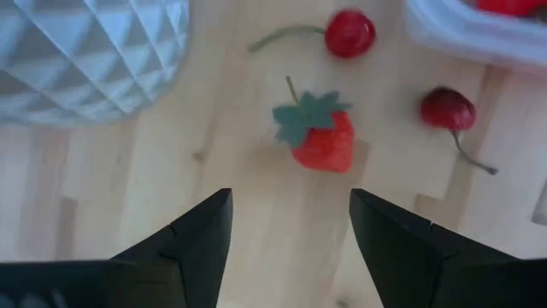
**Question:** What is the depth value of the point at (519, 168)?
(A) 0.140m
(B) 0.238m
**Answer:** A

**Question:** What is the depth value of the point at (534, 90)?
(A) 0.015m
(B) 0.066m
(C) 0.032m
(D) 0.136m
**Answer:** D

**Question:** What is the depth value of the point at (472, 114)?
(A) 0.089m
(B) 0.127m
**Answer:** B

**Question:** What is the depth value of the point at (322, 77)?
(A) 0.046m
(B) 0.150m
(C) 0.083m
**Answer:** B

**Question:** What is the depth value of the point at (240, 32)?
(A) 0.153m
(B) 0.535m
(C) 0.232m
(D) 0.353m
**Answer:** A

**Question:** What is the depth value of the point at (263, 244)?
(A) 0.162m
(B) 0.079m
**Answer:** A

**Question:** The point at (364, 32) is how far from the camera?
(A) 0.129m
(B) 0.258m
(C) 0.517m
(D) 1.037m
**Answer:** A

